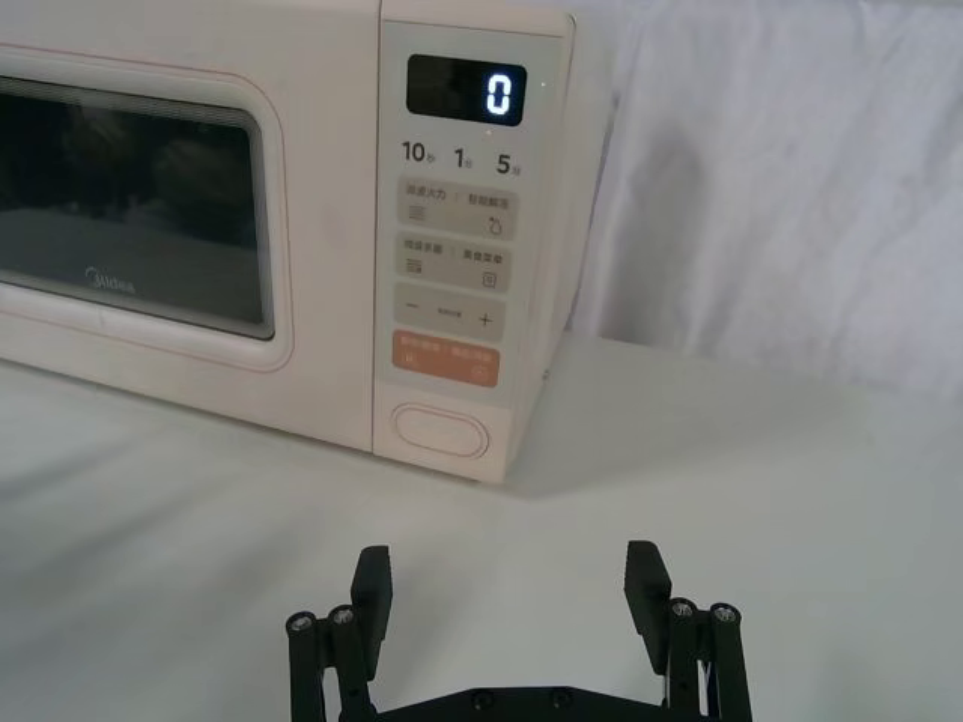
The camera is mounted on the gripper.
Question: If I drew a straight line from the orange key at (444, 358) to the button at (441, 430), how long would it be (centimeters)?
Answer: 5 cm.

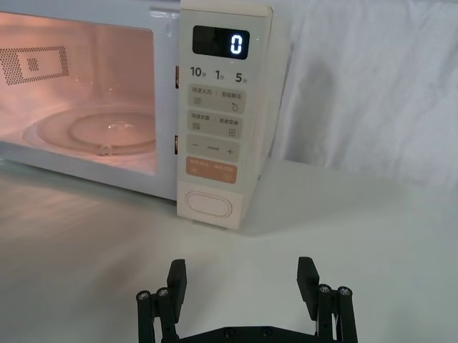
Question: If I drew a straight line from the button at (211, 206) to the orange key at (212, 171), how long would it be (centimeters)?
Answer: 5 cm.

